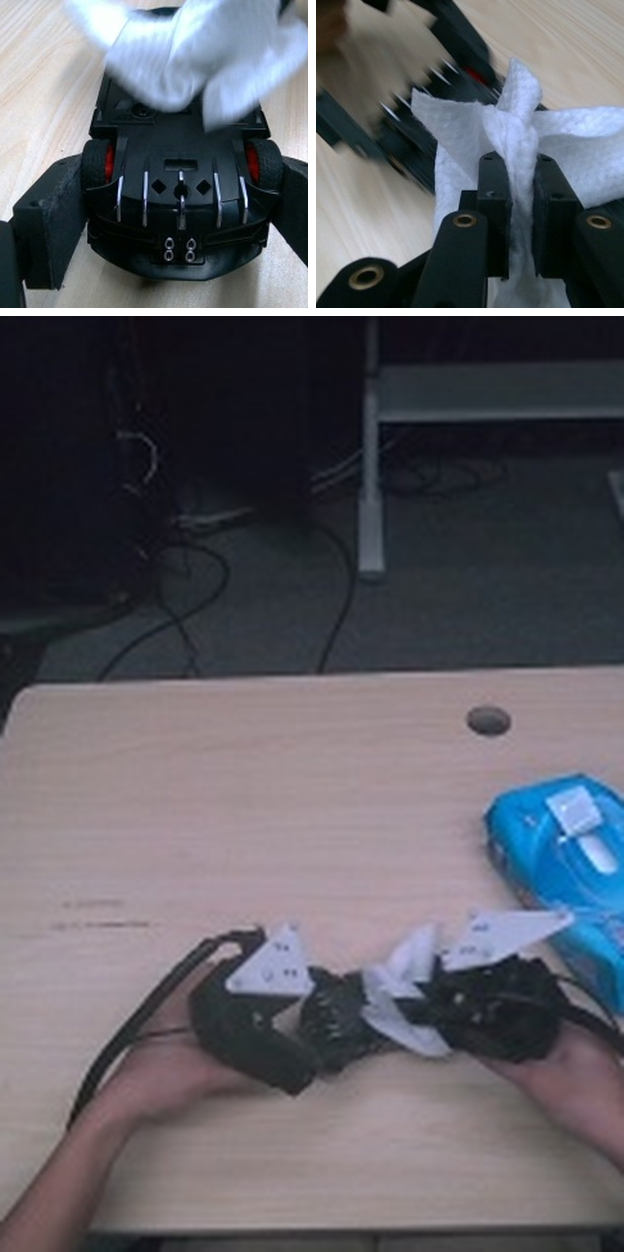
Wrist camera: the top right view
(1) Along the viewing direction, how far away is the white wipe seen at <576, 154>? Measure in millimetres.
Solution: About 99 millimetres
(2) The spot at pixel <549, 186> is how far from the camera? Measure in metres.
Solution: About 0.075 metres
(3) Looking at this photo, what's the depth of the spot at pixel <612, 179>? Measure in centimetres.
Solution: About 9.3 centimetres
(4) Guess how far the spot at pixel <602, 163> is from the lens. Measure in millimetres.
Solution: About 95 millimetres
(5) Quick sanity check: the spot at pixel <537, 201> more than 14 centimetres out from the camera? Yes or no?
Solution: No
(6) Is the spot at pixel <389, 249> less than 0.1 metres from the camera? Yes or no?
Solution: No
